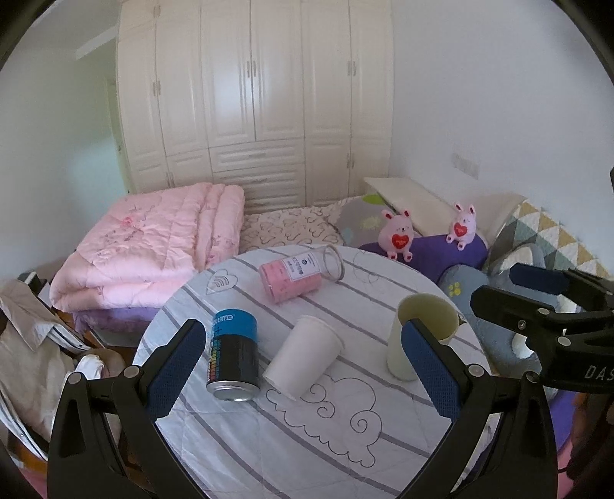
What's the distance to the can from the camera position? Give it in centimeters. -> Roughly 23.5 centimeters
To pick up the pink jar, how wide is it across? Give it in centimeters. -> Roughly 6.3 centimeters
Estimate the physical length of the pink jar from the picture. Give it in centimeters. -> Roughly 13.8 centimeters
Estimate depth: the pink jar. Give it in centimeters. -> Roughly 36.2 centimeters
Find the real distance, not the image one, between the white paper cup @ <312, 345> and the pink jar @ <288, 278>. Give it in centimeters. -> Roughly 12.9 centimeters
